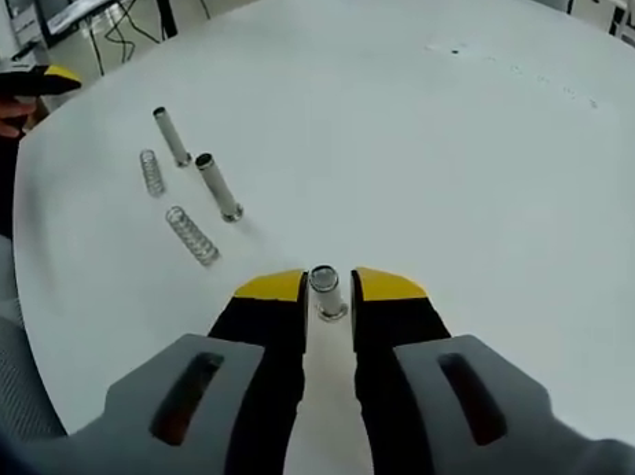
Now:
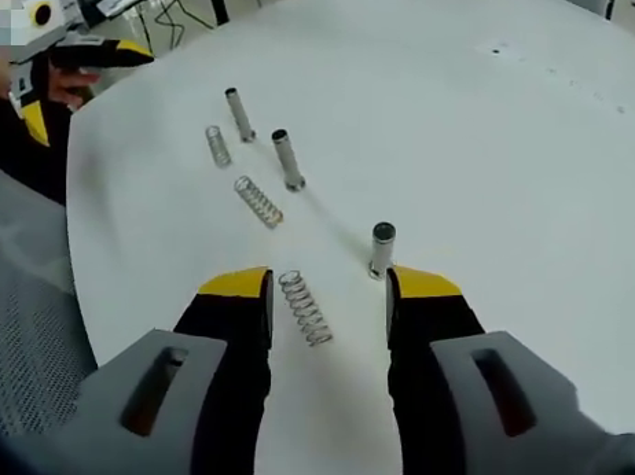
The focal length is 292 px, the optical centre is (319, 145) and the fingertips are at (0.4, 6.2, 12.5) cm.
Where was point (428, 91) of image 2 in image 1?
[381, 98]
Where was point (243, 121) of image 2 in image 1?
[177, 143]
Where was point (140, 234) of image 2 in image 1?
[78, 273]
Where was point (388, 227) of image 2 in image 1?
[328, 271]
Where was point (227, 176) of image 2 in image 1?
[160, 206]
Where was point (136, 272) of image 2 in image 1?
[76, 315]
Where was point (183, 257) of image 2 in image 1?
[119, 299]
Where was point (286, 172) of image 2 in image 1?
[219, 201]
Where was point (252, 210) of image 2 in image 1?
[185, 246]
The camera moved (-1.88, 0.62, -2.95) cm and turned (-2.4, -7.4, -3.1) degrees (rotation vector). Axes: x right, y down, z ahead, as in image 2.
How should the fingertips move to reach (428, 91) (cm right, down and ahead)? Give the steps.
Match in image 1: (381, 98)
Lens distortion: small
Corrected for the turn = (381, 98) rotated by (2.4, 7.4, 3.1) degrees = (425, 88)
Shift in x = 425 - 428 = -3 px, too small to triangulate
Depth ≈ 30.7 cm
Right of the camera ≈ 12.1 cm
Down from the camera ≈ -6.1 cm
From the fingertips = (right, down, depth) - fingertips = (12.1, -6.1, 30.7) - (0.4, 6.2, 12.5) = (11.7, -12.3, 18.2) cm
Is that point where the fingertips would close? no
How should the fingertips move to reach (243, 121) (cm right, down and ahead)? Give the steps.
Match in image 1: (177, 143)
Lens distortion: too large to triangulate
Depth ≈ 27.4 cm
Right of the camera ≈ -7.3 cm
Down from the camera ≈ -2.3 cm
From the fingertips = (right, down, depth) - fingertips = (-7.3, -2.3, 27.4) - (0.4, 6.2, 12.5) = (-7.7, -8.5, 14.9) cm
Is that point where the fingertips would close? no
